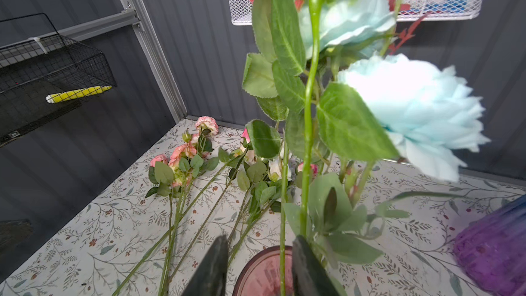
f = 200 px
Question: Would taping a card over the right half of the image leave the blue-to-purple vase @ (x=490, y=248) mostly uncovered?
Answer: No.

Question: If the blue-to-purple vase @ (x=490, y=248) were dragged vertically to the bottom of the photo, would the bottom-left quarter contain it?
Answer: No.

